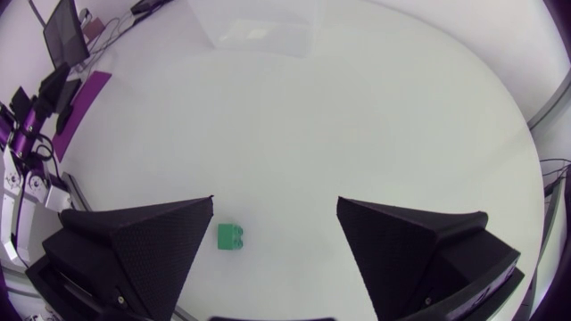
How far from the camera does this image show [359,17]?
0.432m

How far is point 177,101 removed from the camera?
1.188 ft

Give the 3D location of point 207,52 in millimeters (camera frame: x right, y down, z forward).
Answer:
(-165, -232, 420)

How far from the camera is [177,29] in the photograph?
1.674ft

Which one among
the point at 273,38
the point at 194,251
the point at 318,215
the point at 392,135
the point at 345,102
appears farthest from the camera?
the point at 273,38

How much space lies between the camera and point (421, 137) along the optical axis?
27.2 cm

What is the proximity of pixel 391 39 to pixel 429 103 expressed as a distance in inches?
7.87

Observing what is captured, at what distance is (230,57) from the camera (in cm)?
39.8

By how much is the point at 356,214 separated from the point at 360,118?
0.815 ft

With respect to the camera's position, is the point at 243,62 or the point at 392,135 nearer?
the point at 392,135

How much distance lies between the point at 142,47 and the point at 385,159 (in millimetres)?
756

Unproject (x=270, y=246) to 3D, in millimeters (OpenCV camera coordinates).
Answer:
(-8, 122, 236)

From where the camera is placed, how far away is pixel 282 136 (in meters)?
0.300

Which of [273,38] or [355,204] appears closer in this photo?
[355,204]

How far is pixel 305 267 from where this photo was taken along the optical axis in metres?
0.220

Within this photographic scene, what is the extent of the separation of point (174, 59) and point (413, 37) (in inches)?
24.71

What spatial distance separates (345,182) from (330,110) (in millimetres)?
119

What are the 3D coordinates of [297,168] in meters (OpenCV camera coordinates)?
(0.028, 0.026, 0.277)

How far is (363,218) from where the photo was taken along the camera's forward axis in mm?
77

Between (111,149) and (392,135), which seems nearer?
(392,135)

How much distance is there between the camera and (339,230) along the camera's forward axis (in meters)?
0.235

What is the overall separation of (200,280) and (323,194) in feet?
0.681

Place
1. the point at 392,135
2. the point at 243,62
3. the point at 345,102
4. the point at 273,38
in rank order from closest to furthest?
the point at 392,135 < the point at 345,102 < the point at 273,38 < the point at 243,62
